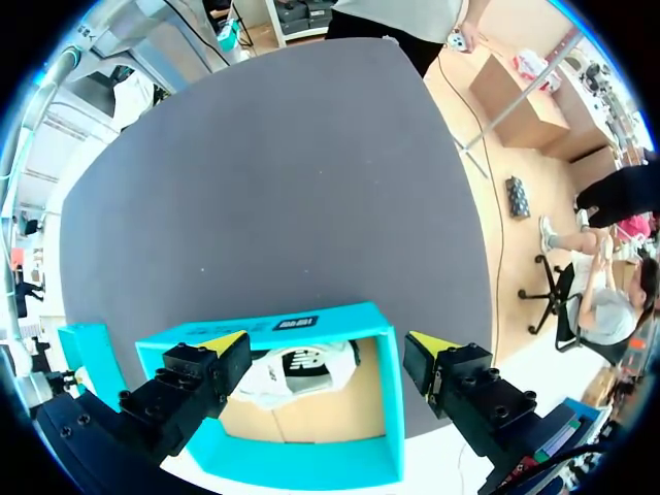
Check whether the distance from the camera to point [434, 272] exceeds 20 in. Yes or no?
no
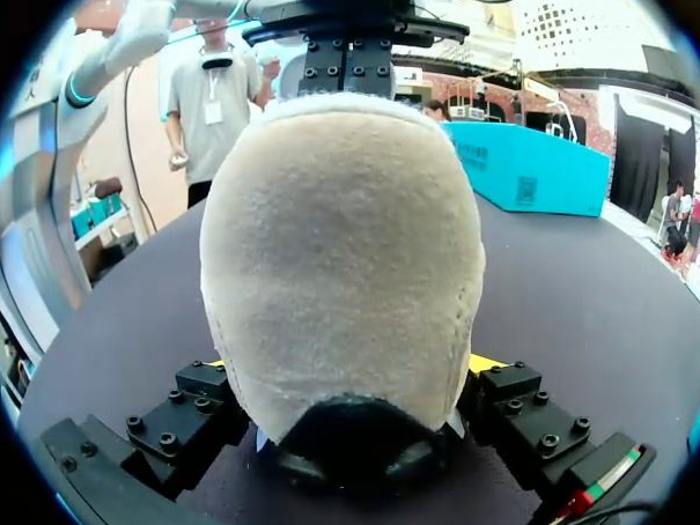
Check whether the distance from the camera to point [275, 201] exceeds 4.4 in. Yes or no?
no
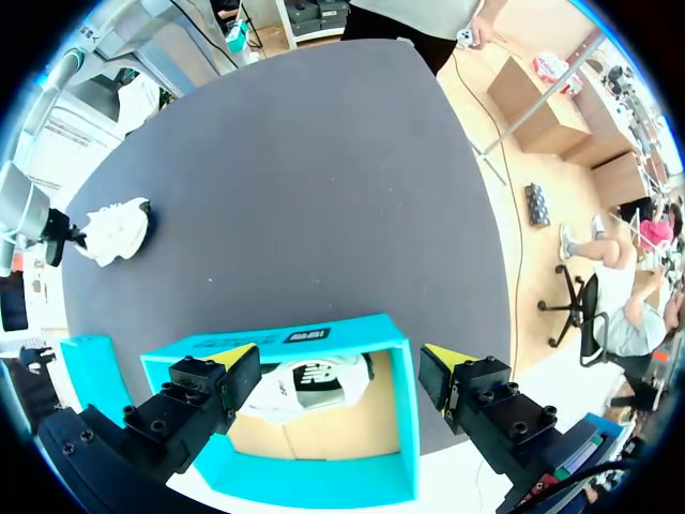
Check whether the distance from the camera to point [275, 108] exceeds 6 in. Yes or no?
yes
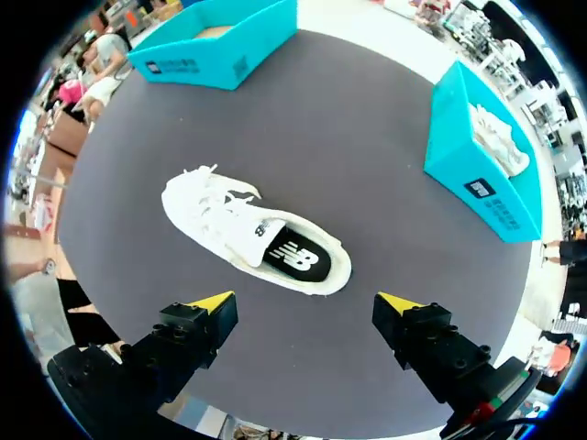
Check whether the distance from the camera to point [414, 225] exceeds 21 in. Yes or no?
no
